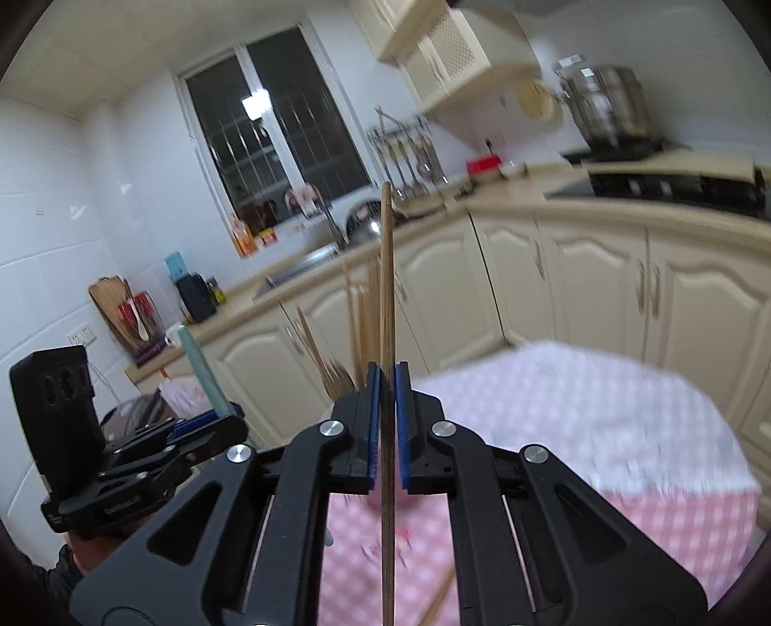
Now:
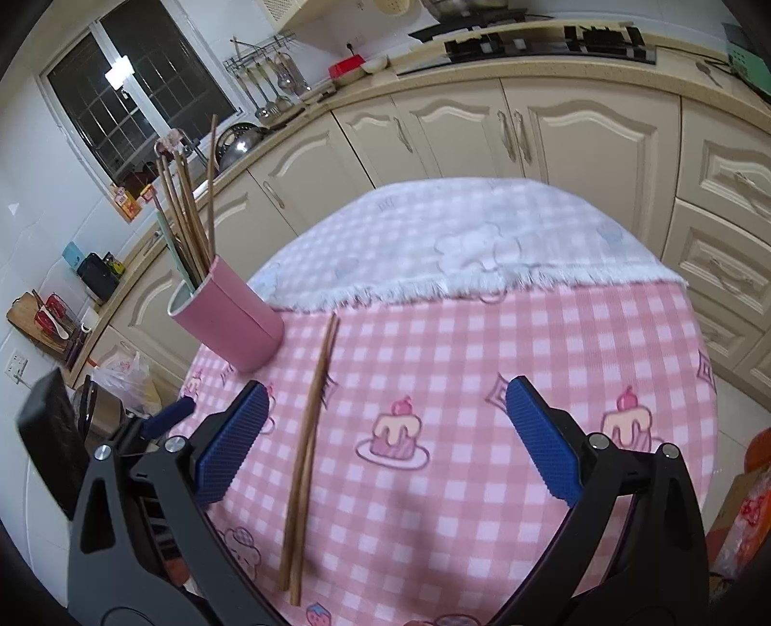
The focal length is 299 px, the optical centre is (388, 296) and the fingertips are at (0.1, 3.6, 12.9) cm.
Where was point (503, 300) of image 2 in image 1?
[637, 506]
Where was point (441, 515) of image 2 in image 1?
out of view
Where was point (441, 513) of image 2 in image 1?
out of view
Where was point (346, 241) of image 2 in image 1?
[505, 402]
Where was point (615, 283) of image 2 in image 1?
[716, 494]
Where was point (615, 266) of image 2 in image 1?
[720, 477]
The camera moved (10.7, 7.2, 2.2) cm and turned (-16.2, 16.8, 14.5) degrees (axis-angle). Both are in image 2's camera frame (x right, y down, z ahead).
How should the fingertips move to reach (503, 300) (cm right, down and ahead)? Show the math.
In image 1: (637, 506)
Lens distortion: too large to triangulate
Depth by eye ≈ 22.0 cm
Right of the camera ≈ 8.9 cm
Down from the camera ≈ 0.3 cm
From the fingertips = (right, down, depth) - fingertips = (8.9, 0.3, 22.0) - (0.1, 3.6, 12.9) = (8.8, -3.3, 9.1) cm
Would closing now pinch that exact spot? no
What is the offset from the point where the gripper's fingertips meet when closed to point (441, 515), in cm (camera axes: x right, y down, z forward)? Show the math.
In image 1: out of view, so can't triangulate
Depth by eye ≈ 14.0 cm
Right of the camera ≈ 3.1 cm
Down from the camera ≈ 13.0 cm
From the fingertips = (right, down, depth) - fingertips = (3.1, 13.0, 14.0) - (0.1, 3.6, 12.9) = (3.0, 9.4, 1.1) cm
Would closing now pinch that exact spot? no
